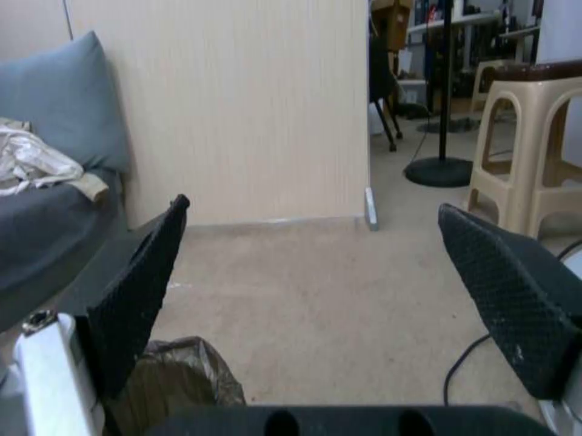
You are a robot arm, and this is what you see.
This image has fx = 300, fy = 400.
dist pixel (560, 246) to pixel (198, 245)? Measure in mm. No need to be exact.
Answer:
distance from pixel (560, 246) to pixel (198, 245) is roughly 1372mm
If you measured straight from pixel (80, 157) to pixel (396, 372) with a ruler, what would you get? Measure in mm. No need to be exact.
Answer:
A string stretched from pixel (80, 157) to pixel (396, 372) would measure 1377mm.
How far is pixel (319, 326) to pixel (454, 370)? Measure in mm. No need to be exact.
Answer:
The distance of pixel (319, 326) from pixel (454, 370) is about 331mm.
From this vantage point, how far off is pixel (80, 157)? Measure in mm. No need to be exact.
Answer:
The image puts pixel (80, 157) at a depth of 1270mm.
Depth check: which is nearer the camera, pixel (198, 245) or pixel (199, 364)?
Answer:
Between pixel (198, 245) and pixel (199, 364), the one that comes first in depth is pixel (199, 364).
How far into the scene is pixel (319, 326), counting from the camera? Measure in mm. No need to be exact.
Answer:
Pixel (319, 326) has a depth from the camera of 818mm.
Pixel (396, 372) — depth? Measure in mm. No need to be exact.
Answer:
Relative to the camera, pixel (396, 372) sits at a depth of 663mm.
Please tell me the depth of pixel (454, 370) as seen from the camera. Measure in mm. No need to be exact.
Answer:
Pixel (454, 370) lies at roughly 648mm from the camera.
